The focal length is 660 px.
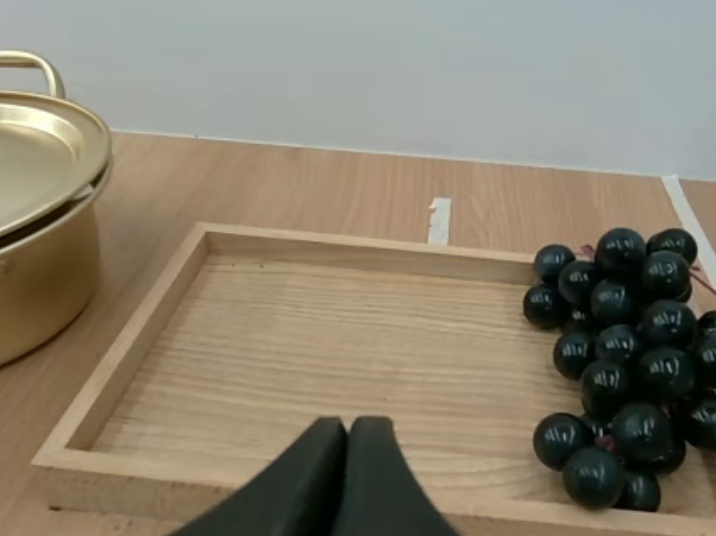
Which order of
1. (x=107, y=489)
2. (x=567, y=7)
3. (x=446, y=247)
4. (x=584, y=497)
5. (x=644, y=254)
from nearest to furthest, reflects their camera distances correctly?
(x=584, y=497)
(x=107, y=489)
(x=644, y=254)
(x=446, y=247)
(x=567, y=7)

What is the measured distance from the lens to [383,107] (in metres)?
0.467

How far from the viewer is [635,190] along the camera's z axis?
44.5 cm

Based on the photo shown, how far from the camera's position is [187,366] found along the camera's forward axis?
0.978 feet

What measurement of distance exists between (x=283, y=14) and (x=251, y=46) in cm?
3.4

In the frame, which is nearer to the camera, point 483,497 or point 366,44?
point 483,497

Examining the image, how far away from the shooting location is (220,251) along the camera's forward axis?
0.363 metres

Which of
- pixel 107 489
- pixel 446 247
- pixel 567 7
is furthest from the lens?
pixel 567 7

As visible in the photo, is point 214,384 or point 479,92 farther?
point 479,92

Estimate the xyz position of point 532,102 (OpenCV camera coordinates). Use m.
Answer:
(0.121, -0.115, 0.445)

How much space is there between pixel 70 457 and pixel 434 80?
12.76 inches

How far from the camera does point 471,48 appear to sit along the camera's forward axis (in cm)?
43.1

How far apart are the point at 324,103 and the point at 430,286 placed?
19.4 cm

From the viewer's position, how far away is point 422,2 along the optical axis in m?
0.419

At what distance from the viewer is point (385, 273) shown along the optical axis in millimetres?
351

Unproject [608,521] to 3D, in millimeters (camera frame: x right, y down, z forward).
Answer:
(84, 86, 213)

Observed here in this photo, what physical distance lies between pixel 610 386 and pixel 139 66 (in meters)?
0.394

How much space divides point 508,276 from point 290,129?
224mm

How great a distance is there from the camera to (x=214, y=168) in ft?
1.533

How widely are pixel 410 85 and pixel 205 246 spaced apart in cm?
19.0

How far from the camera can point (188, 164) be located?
472 millimetres

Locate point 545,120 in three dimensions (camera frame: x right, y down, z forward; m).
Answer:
(0.132, -0.104, 0.451)
